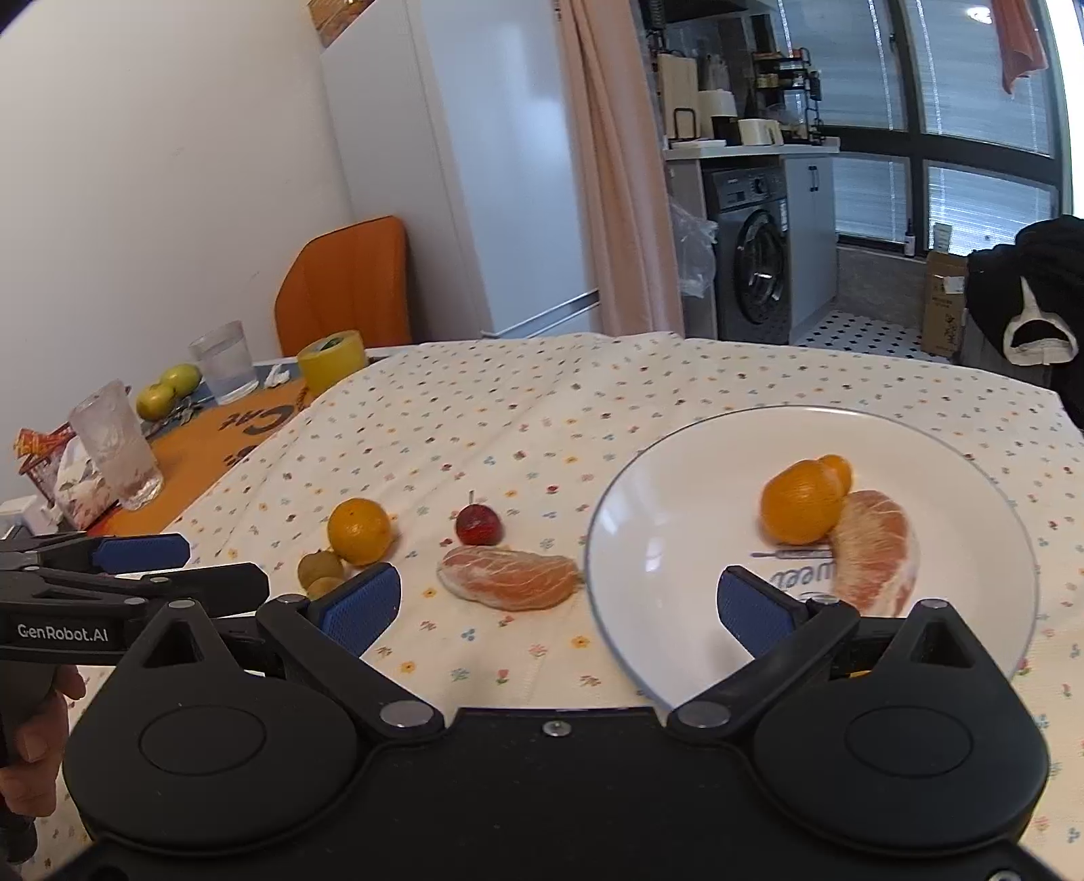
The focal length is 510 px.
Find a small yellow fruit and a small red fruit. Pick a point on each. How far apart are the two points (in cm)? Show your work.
Small yellow fruit: at (322, 564), depth ≈ 25.4 cm
Small red fruit: at (480, 524), depth ≈ 27.1 cm
Offset across the image ≈ 9.1 cm
Depth offset = 27.1 - 25.4 = 1.7 cm
Distance = √(offset across the image² + depth offset²) = √(9.1² + 1.7²) = 9.3 cm
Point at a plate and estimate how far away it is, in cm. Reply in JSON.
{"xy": [675, 518], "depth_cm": 24.5}
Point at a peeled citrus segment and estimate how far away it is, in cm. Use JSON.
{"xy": [874, 545], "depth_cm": 19.0}
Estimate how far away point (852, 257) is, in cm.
216.4
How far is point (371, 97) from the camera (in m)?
0.908
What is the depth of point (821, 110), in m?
1.936
